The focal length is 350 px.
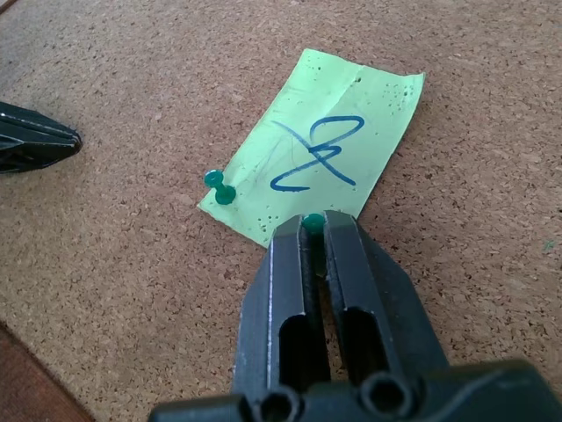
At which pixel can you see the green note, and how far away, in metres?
(317, 154), 0.134 metres

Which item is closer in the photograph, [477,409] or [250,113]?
[477,409]

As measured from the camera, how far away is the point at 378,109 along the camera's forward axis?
5.41 inches

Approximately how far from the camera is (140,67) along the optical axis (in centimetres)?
17.7

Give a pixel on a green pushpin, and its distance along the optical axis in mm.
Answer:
(311, 221), 105 mm

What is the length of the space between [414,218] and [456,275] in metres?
0.022

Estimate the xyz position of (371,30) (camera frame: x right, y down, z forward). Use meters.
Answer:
(0.045, -0.087, 0.166)

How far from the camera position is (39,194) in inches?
5.81

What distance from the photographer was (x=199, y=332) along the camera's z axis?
113 mm

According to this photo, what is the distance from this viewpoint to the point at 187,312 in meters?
0.117

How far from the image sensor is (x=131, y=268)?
0.126 metres

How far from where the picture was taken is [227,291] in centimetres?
11.8

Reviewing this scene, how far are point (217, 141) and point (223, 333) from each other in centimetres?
7.9

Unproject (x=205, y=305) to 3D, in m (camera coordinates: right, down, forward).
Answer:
(-0.024, 0.032, 0.117)

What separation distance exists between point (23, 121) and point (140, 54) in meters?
0.068

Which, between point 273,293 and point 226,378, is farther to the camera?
point 226,378

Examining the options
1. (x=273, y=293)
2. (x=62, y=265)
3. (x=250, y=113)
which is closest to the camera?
(x=273, y=293)

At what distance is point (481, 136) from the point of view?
0.126 m

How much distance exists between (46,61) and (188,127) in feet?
0.349
